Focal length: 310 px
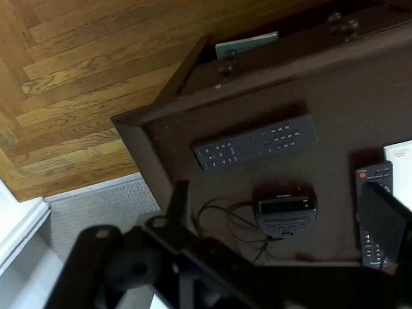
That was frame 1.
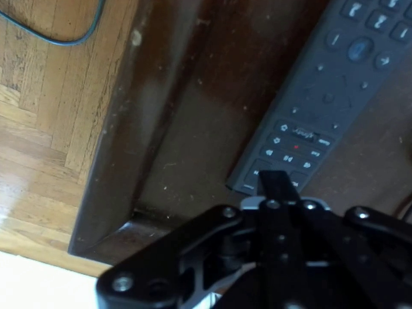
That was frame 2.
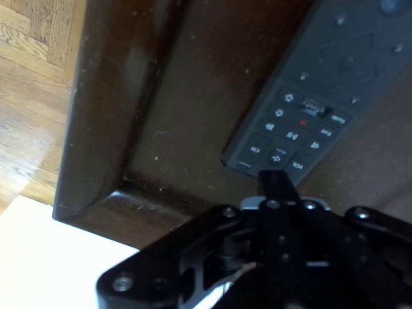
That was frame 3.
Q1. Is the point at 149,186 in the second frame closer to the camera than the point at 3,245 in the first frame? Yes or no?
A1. Yes

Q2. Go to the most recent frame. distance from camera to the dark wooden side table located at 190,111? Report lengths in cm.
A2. 17.7 centimeters

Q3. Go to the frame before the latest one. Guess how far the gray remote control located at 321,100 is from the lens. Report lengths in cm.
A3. 16.5 centimeters

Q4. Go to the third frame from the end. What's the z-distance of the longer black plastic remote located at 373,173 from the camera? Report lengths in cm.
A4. 43.2 centimeters

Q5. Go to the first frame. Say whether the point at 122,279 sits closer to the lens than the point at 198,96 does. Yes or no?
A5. Yes

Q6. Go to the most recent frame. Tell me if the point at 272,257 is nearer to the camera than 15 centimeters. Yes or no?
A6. Yes

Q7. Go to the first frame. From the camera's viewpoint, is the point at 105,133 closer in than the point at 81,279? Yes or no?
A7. No

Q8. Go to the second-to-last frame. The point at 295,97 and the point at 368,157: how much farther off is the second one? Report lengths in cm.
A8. 4.5 centimeters

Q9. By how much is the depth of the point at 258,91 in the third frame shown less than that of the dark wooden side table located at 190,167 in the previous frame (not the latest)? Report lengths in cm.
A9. 5.1 centimeters

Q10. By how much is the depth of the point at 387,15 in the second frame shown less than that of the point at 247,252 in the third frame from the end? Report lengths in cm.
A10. 42.9 centimeters

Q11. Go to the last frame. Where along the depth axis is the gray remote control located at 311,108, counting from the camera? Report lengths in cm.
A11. 14.4 centimeters

